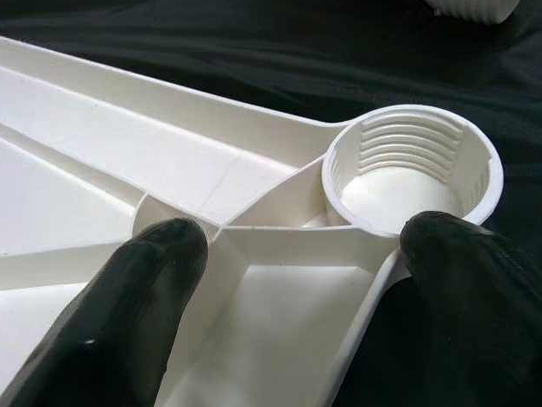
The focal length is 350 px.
### What's the range from the camera to the socket located at [409, 182]?
About 13.7 cm

### please estimate depth for point [491, 203]
About 10.6 cm

### In this picture, how far from the camera is point [322, 184]?
About 13.2 cm

